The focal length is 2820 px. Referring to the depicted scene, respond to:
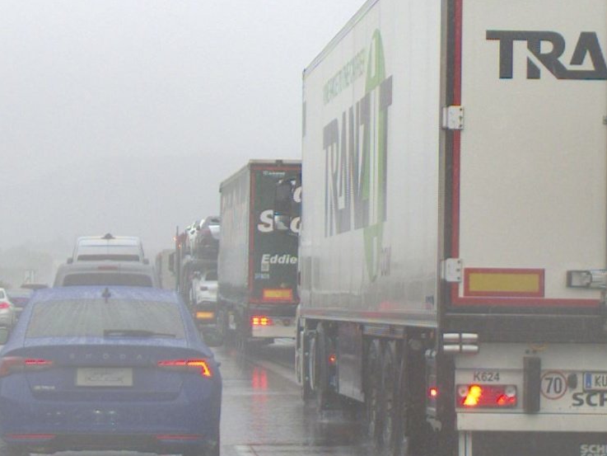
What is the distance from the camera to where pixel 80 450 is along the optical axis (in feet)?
67.4

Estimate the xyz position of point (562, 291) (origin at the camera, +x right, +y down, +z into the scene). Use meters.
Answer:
(1.77, 0.43, 19.45)

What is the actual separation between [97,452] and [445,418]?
8.76 ft

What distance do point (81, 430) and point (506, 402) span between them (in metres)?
3.06

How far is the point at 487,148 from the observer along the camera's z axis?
19.5m

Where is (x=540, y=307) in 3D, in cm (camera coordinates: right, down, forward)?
(163, 54, 1949)

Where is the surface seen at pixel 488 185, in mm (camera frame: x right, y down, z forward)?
(1270, -284, 19499)

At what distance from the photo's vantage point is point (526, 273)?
1942 cm

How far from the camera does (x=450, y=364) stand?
19469mm

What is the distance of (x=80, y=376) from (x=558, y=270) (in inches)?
141

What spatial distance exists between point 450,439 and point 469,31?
2.78 m

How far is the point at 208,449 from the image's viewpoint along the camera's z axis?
20409 millimetres

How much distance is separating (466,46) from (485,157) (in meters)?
0.77

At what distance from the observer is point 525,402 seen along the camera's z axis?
63.9 ft

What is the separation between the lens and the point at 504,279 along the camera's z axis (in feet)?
63.9

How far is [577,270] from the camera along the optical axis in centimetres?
1944

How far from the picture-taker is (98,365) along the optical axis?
66.8 feet

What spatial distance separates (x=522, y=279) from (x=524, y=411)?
90cm
